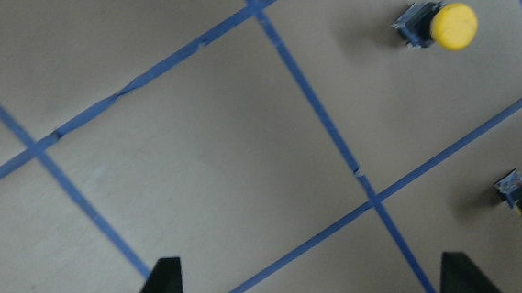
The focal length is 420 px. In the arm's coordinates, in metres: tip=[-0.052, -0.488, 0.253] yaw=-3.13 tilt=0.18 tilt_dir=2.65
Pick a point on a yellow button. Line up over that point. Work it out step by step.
Yellow button: at (453, 27)
Where the gripper would land: (248, 124)
Gap right in the picture ≈ 0.161 m
Gap up in the picture ≈ 0.089 m
Picture right, in the arm's axes = (cos(yaw), sin(yaw)) = (cos(-3.13), sin(-3.13)) = (-1.000, -0.012)
Picture up, in the arm's axes = (-sin(yaw), cos(yaw)) = (0.012, -1.000)
Move = gap right × picture right + gap up × picture up = 0.161 × (-1.000, -0.012) + 0.089 × (0.012, -1.000) = (-0.160, -0.091) m
New position = tip + move = (-0.052, -0.488) + (-0.160, -0.091) = (-0.212, -0.579) m
Length of the move = √((-0.160)² + (-0.091)²) = 0.184 m
Already lined up (within 0.02 m)? 0.184 ≥ 0.02, so no
